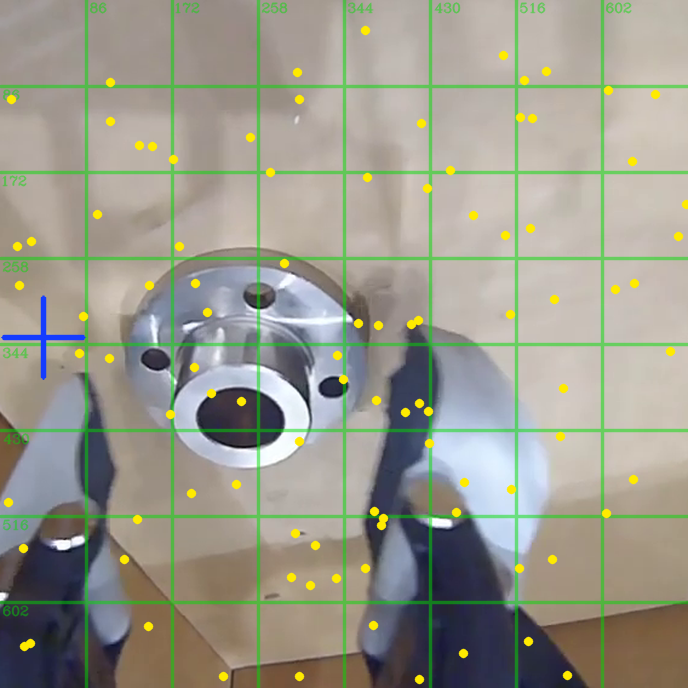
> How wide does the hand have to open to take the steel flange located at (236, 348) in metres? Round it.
0.05
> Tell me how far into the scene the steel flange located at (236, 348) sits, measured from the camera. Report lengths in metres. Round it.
0.12
